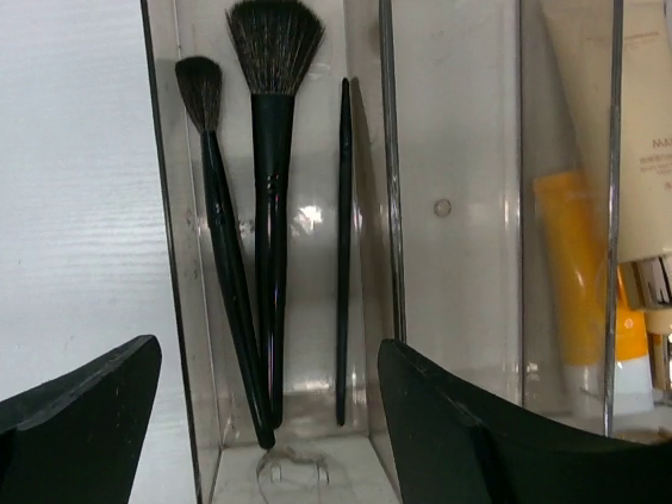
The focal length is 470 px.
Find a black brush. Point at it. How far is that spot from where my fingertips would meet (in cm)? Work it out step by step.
Where the fingertips would meet: at (268, 347), depth: about 14.9 cm
Black brush: at (199, 74), depth: about 19.0 cm
Forward = object depth - fingertip depth = 19.0 - 14.9 = 4.1 cm
Right of the fingertips: about -3.0 cm
Down from the fingertips: about -10.7 cm
Straight-line distance = sqrt(forward^2 + right^2 + down^2) = sqrt(4.1^2 + (-3.0)^2 + (-10.7)^2) = 11.8 cm
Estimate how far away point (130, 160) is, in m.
0.210
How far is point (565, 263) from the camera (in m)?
0.214
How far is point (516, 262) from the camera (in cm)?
22.7
